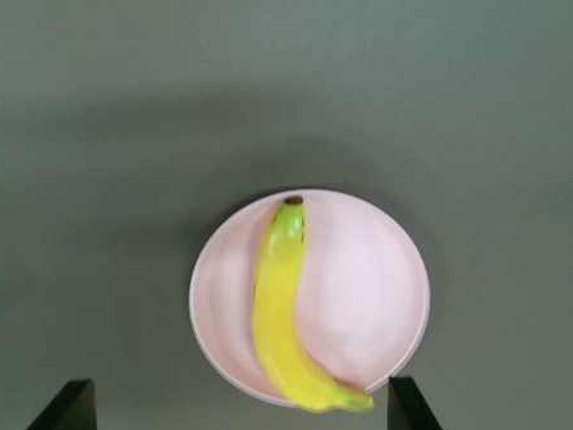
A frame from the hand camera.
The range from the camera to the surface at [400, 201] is 41 cm.
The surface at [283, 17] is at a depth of 37 cm.
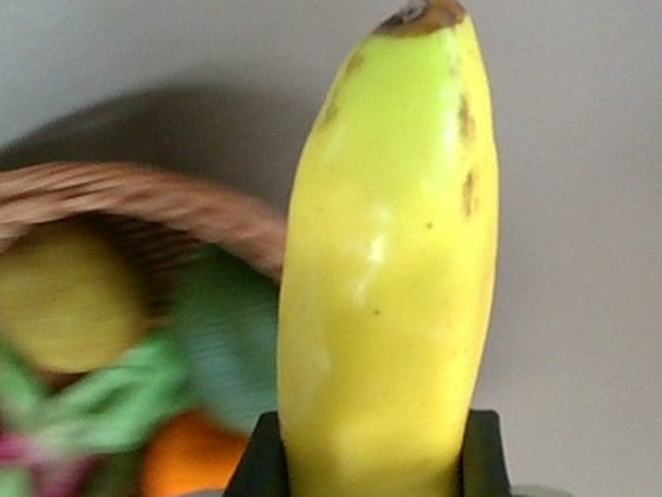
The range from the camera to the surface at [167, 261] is 35 cm.
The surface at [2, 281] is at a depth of 33 cm.
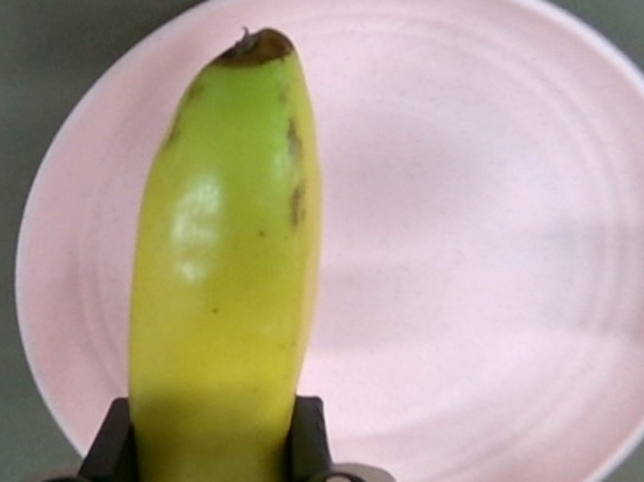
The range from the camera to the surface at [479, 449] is 24 cm.
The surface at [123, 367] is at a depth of 22 cm.
